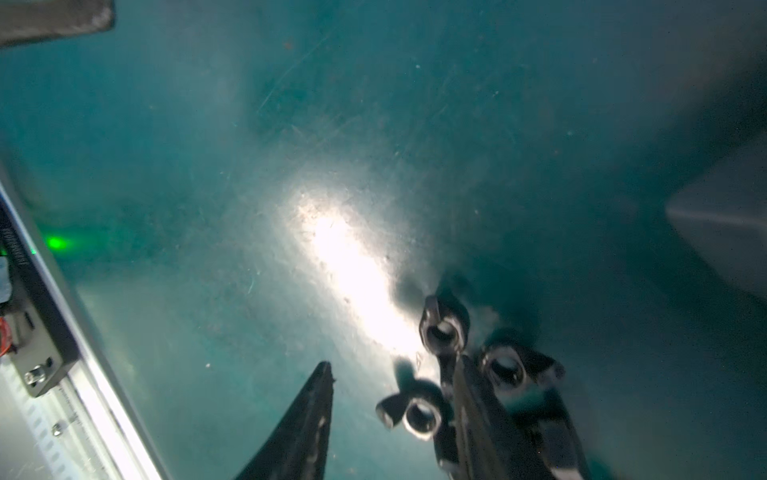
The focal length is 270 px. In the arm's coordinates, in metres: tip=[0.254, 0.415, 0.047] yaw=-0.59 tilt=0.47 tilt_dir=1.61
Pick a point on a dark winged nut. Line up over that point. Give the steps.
Dark winged nut: pixel (414, 411)
Going straight down, the gripper lands at: (412, 344)
Error right in the image ~ 0.002 m
Error up in the image ~ -0.029 m
Image right, in the arm's axes = (cos(yaw), sin(yaw)) = (cos(-0.59), sin(-0.59)) = (0.831, -0.556)
Image up, in the arm's axes = (-sin(yaw), cos(yaw)) = (0.556, 0.831)
Move = error right * image right + error up * image up = 0.002 * (0.831, -0.556) + (-0.029) * (0.556, 0.831) = (-0.014, -0.025) m
New position = tip + move = (0.254, 0.415) + (-0.014, -0.025) = (0.240, 0.390) m
Length of the move = sqrt((-0.014)**2 + (-0.025)**2) = 0.029 m
Already lined up (within 0.02 m)? 0.029 >= 0.02, so no
